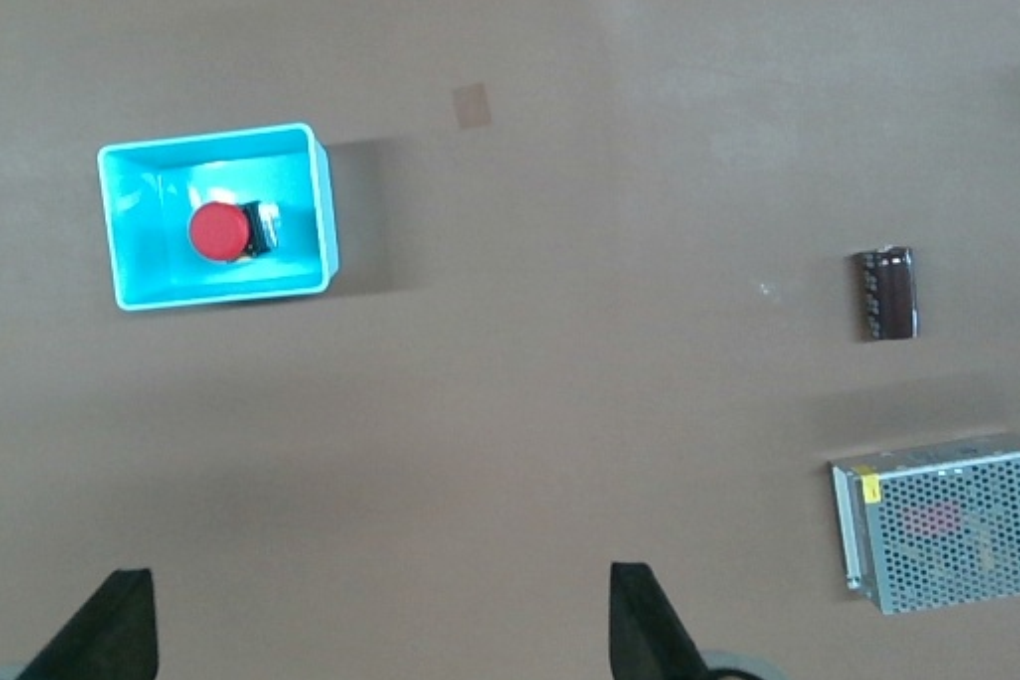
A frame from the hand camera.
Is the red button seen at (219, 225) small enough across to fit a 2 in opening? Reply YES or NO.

YES

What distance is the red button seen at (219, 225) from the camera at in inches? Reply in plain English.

I'd say 19.2 in.

